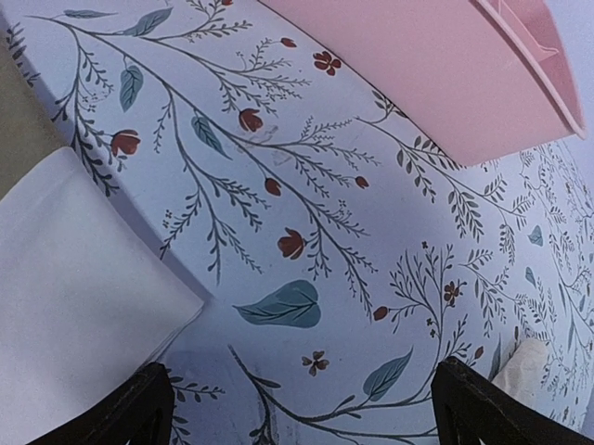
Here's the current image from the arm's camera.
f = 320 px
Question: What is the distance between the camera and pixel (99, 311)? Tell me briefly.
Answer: Roughly 3.6 in from the viewpoint.

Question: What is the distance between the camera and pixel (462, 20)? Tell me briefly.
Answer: Roughly 3.8 in from the viewpoint.

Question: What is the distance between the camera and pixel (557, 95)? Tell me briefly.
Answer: Roughly 3.8 in from the viewpoint.

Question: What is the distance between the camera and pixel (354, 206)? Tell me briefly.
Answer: Roughly 5.6 in from the viewpoint.

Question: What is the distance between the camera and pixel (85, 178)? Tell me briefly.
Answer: Roughly 3.8 in from the viewpoint.

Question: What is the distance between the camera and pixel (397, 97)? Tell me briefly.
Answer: Roughly 6.2 in from the viewpoint.

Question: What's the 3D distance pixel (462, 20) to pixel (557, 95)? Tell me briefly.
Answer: Looks like 2.0 in.

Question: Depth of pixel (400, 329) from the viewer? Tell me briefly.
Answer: Maybe 5.4 in.

